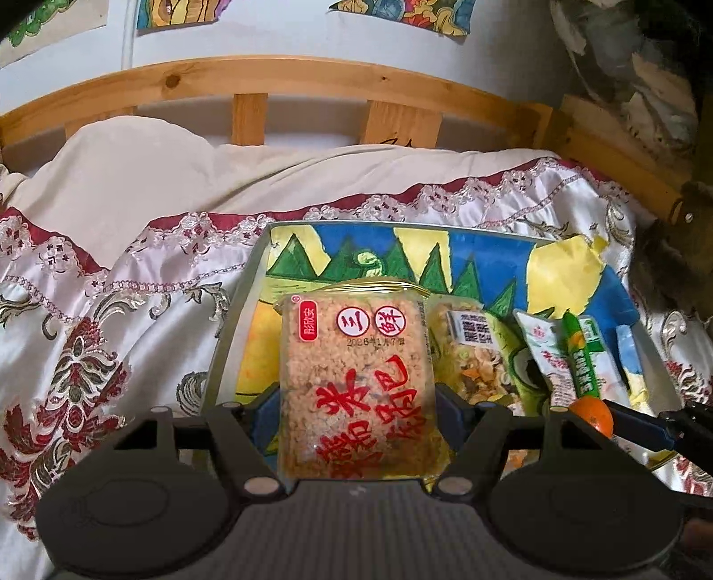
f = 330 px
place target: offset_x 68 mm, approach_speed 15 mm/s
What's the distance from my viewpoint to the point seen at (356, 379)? about 143 mm
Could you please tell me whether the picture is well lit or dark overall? Fairly well lit, with darker edges.
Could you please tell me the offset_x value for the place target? The offset_x value for the place target is 68 mm.
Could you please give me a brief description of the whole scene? Several packaged items, including a large clear pack with red Chinese characters, sit in front of or on a brightly painted panel showing green triangular trees. Behind it are patterned white and dark red fabric, a plain beige cloth and a curved wooden rail. Dark gripper parts fill the bottom of the view, and a small orange ball-like object is near the right side.
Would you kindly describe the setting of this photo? It looks like a bed with a curved wooden headboard against a pale wall.
